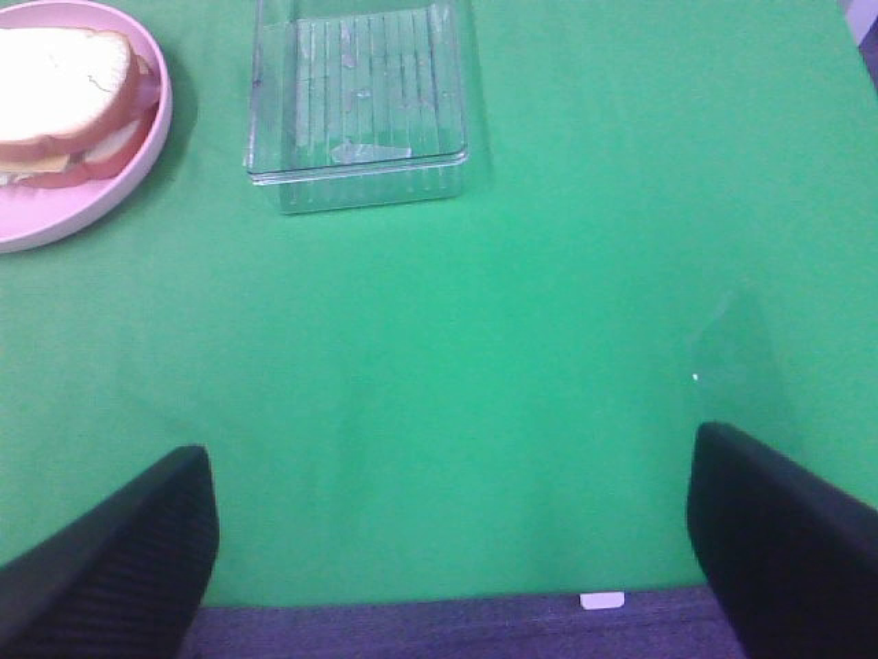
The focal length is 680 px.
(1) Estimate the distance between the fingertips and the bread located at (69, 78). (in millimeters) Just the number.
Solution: 450
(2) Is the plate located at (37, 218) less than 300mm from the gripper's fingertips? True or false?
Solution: false
